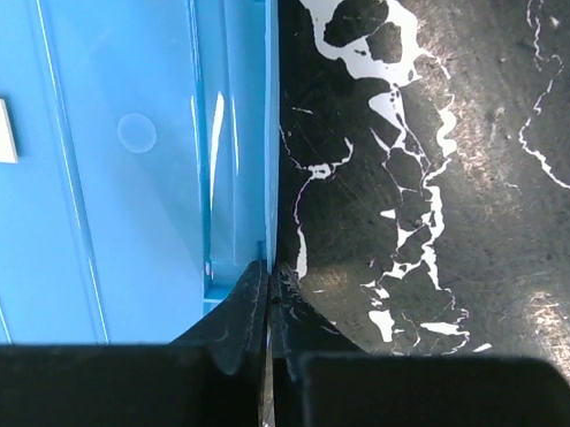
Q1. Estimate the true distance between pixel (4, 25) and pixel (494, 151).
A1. 14.7 centimetres

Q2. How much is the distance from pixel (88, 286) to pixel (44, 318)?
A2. 2.6 centimetres

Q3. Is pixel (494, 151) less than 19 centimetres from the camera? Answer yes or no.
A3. yes

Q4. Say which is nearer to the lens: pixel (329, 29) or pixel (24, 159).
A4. pixel (329, 29)

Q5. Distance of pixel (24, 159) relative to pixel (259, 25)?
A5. 8.8 centimetres

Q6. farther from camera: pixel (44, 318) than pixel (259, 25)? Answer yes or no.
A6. yes

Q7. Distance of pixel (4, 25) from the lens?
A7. 12.8 centimetres

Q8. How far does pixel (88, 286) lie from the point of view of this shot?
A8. 16.2 centimetres

